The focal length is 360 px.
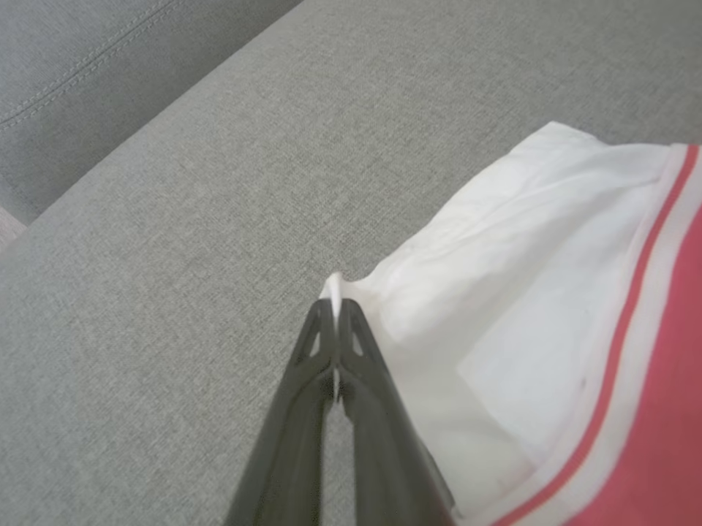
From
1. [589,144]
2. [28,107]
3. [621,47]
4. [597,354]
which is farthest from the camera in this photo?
[28,107]

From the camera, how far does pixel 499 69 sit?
171 millimetres

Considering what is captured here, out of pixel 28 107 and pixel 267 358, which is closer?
pixel 267 358

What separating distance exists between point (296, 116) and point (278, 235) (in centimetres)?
6.6

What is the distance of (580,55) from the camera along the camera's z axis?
16.9cm

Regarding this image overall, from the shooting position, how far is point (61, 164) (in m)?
0.290

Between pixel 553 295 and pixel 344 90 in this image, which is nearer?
pixel 553 295

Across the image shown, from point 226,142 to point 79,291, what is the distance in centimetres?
9.9

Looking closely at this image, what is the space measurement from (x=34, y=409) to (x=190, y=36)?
29.4 cm

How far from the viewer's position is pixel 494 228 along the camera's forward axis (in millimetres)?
131

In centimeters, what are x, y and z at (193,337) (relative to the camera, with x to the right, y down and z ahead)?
(-6.4, 3.0, 14.3)

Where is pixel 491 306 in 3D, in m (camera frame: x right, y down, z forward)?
(0.049, 0.015, 0.128)

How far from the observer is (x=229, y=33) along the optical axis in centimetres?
30.3

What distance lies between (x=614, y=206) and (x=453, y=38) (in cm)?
11.6

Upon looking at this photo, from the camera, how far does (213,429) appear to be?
130mm

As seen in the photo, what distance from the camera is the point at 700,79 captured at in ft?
0.521

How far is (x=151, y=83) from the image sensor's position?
0.289 meters

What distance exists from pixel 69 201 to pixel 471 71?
0.217m

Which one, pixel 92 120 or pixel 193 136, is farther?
pixel 92 120

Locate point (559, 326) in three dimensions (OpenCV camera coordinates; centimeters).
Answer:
(7.0, 2.2, 12.5)

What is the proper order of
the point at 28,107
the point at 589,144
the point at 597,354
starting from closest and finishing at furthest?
1. the point at 597,354
2. the point at 589,144
3. the point at 28,107

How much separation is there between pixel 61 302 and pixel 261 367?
0.105m

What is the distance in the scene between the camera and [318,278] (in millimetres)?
145
